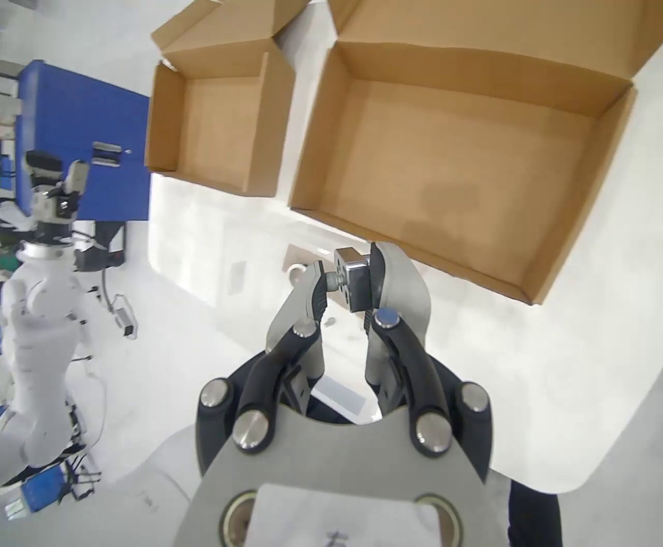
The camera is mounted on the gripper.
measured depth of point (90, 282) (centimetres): 248.8
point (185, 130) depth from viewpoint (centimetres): 53.8
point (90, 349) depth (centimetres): 269.6
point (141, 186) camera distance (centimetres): 123.9
